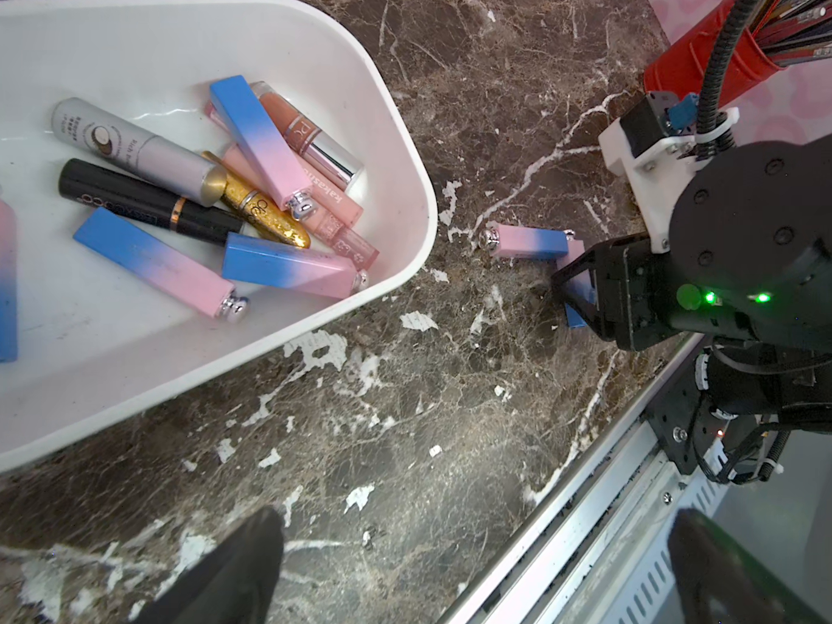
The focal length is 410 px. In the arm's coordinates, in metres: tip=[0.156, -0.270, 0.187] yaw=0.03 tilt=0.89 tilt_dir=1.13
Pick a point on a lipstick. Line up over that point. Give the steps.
Lipstick: at (86, 126)
Where the gripper would land: (329, 469)
Error right in the picture ≈ -0.136 m
Error up in the picture ≈ 0.157 m
Picture right, in the arm's axes = (cos(yaw), sin(yaw)) = (cos(0.03), sin(0.03)) = (1.000, 0.030)
Picture up, in the arm's axes = (-sin(yaw), cos(yaw)) = (-0.030, 1.000)
Move = error right * picture right + error up * picture up = -0.136 * (1.000, 0.030) + 0.157 * (-0.030, 1.000) = (-0.141, 0.153) m
New position = tip + move = (0.156, -0.270) + (-0.141, 0.153) = (0.015, -0.117) m
Length of the move = sqrt((-0.141)^2 + 0.153^2) = 0.208 m
Lined up to begin with (within 0.02 m)? 0.208 >= 0.02, so no
